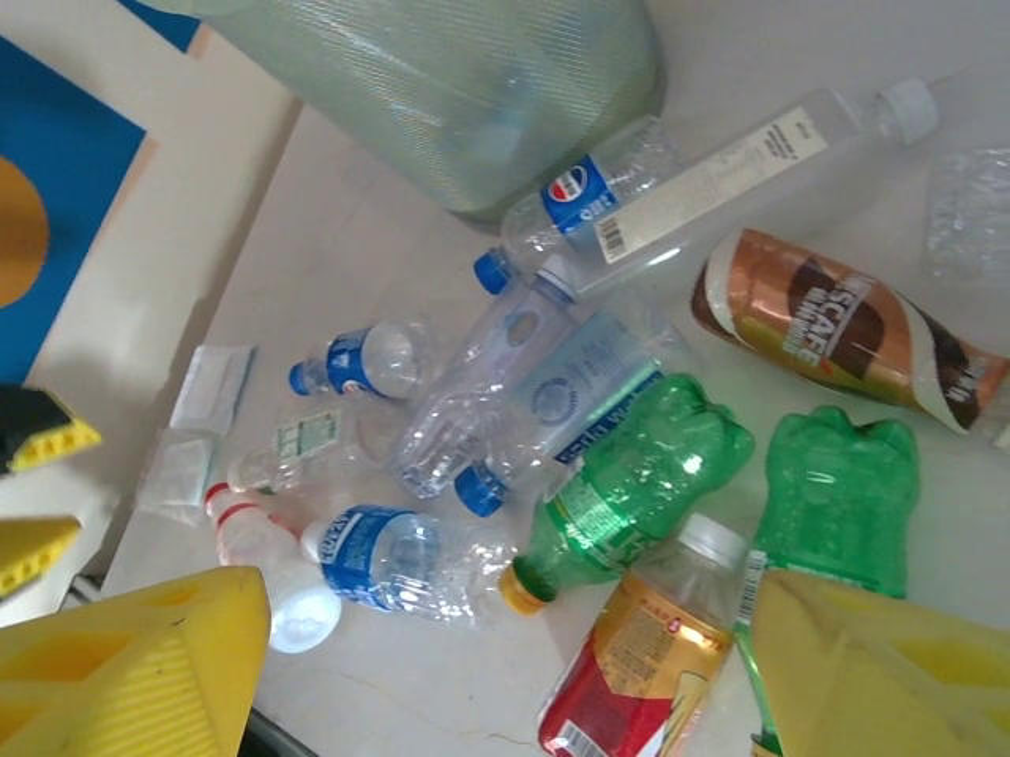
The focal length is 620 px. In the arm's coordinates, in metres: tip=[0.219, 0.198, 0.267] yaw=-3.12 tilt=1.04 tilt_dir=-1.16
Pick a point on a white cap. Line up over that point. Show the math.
White cap: pixel (909, 98)
Where the gripper would land: (802, 654)
Gap right in the image ≈ 0.108 m
Gap up in the image ≈ 0.256 m
Image right, in the arm's axes = (cos(yaw), sin(yaw)) = (cos(-3.12), sin(-3.12)) = (-1.000, -0.022)
Image up, in the arm's axes = (-sin(yaw), cos(yaw)) = (0.022, -1.000)
Move = gap right × image right + gap up × image up = 0.108 × (-1.000, -0.022) + 0.256 × (0.022, -1.000) = (-0.102, -0.258) m
New position = tip + move = (0.219, 0.198) + (-0.102, -0.258) = (0.117, -0.060) m
Distance to move = √((-0.102)² + (-0.258)²) = 0.277 m
Lined up before moving (within 0.02 m)? 0.277 ≥ 0.02, so no
